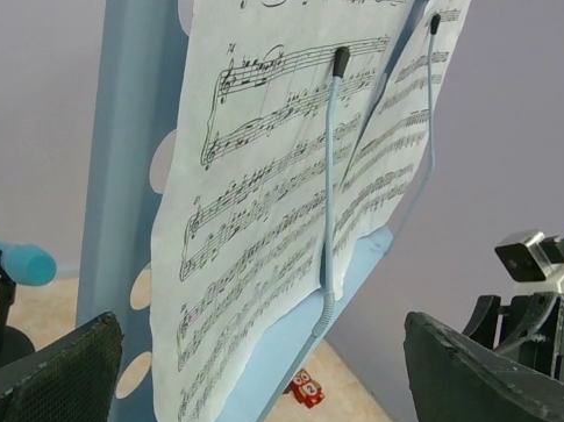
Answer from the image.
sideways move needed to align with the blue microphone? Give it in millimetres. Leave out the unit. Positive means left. 247
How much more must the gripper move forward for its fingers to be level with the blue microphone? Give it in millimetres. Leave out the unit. 254
